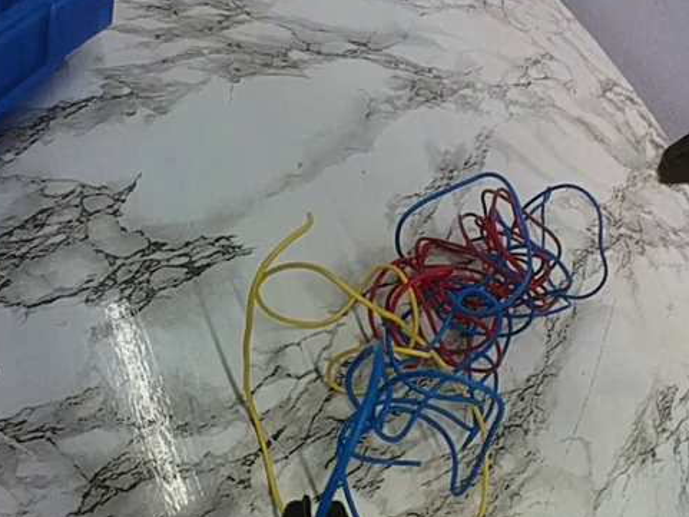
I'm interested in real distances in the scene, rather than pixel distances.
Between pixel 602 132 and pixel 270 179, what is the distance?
34.0cm

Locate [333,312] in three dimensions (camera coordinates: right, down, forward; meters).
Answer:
(-0.005, 0.022, 0.199)

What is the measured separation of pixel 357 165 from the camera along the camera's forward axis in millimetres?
243

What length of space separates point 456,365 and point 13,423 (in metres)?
0.178

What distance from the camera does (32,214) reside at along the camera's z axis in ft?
0.535

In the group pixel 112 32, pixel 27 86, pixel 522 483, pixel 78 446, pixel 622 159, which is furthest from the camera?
pixel 622 159

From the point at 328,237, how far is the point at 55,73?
0.518ft

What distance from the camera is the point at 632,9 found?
531mm

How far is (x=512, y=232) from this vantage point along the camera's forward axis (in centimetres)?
24.9

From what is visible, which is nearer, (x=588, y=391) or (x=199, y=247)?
(x=199, y=247)

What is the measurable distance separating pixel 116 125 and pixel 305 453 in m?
0.162

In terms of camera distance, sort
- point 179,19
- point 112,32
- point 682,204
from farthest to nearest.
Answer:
point 682,204 > point 179,19 > point 112,32

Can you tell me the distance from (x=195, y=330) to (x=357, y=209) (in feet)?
0.321

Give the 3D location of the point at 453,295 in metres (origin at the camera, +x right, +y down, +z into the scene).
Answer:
(0.050, 0.017, 0.220)

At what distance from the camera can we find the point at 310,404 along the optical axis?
6.96 inches

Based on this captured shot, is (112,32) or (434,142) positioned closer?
(112,32)

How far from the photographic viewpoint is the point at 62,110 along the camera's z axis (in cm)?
18.9

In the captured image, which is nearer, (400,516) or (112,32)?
(400,516)

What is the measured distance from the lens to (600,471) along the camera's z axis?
22.0 centimetres

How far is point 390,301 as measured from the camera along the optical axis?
208 mm

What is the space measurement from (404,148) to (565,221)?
0.411ft

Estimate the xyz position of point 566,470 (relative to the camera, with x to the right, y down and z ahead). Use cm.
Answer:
(11.4, 10.6, 21.1)

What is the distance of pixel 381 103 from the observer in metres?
0.275
